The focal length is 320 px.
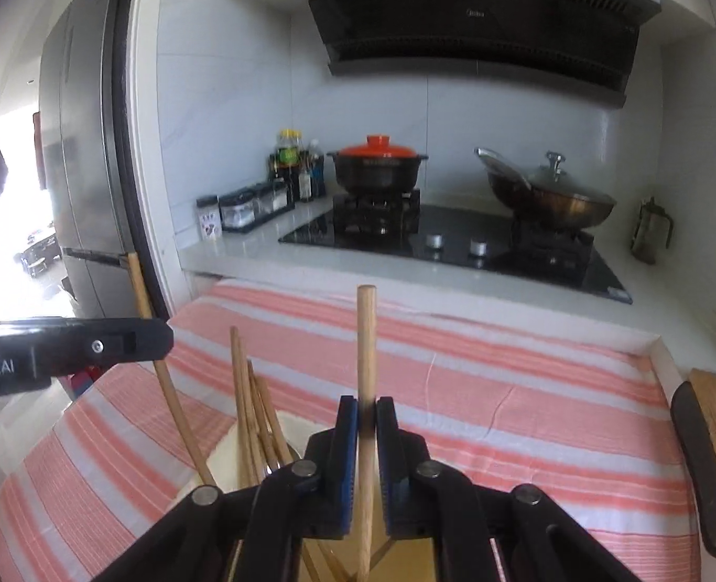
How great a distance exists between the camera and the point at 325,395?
0.38m

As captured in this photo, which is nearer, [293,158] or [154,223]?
[154,223]

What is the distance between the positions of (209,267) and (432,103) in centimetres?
80.3

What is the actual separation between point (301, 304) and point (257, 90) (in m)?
0.75

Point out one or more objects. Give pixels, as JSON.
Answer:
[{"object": "fridge", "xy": [87, 167]}]

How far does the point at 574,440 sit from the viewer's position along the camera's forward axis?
0.953 ft

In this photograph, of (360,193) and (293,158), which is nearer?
(360,193)

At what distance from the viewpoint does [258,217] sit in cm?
84.4

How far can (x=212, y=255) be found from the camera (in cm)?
67.8

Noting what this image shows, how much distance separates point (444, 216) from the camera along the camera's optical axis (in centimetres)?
85.9

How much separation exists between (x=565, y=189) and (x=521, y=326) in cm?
30.6

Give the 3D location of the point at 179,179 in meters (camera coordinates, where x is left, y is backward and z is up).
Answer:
(0.437, -0.674, 0.284)

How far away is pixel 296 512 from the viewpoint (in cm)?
6.2

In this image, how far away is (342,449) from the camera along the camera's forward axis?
0.282ft

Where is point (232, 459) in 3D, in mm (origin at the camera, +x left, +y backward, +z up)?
(87, -186, -112)

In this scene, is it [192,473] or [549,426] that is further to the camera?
[549,426]

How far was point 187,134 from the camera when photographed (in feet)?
2.16

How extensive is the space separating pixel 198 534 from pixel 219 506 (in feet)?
0.04
